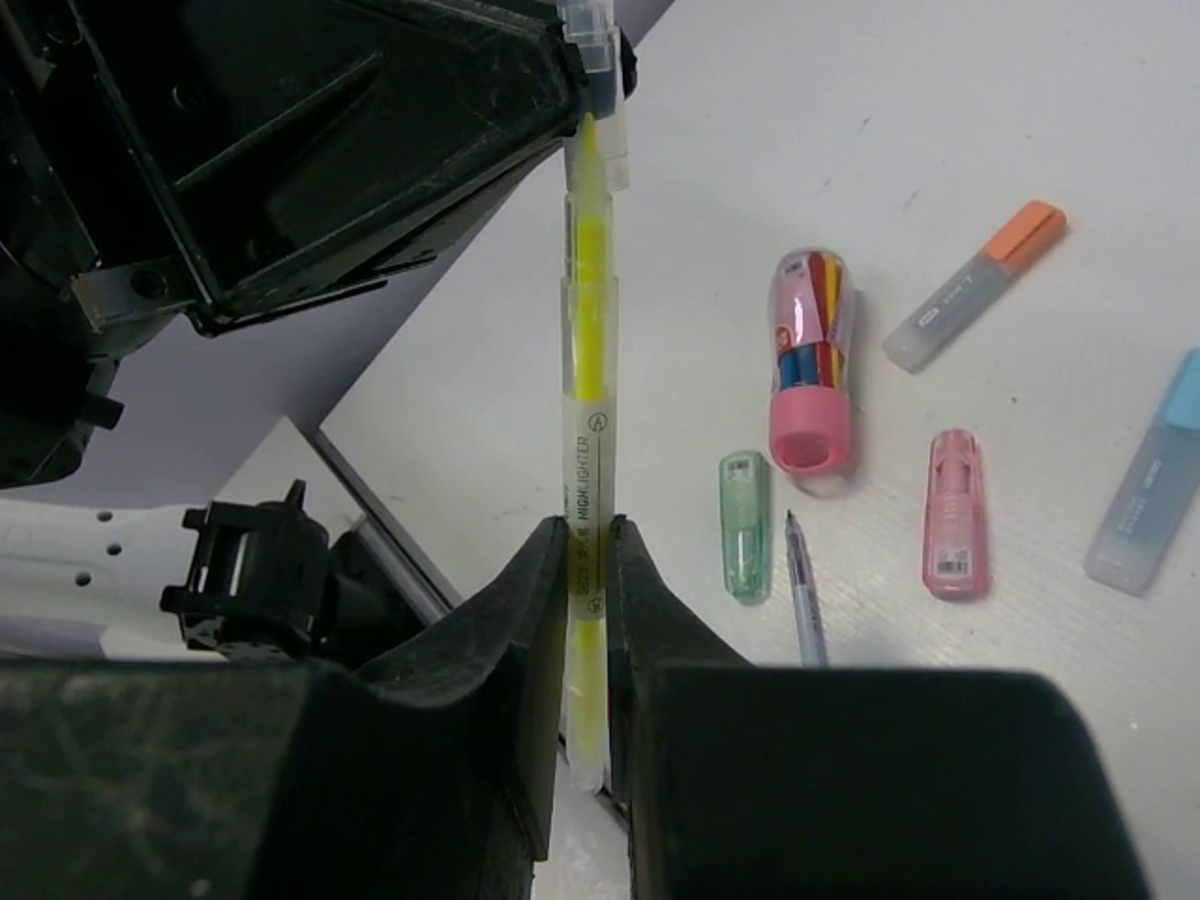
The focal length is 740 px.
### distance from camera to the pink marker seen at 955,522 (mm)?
The camera is 344 mm from the pink marker seen at 955,522.

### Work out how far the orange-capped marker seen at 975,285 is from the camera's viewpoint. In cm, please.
The orange-capped marker seen at 975,285 sits about 39.7 cm away.

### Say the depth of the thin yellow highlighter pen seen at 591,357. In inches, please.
5.1 in, roughly.

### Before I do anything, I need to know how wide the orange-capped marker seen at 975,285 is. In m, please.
I'd say 0.025 m.

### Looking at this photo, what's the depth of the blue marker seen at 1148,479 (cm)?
Maybe 31.3 cm.

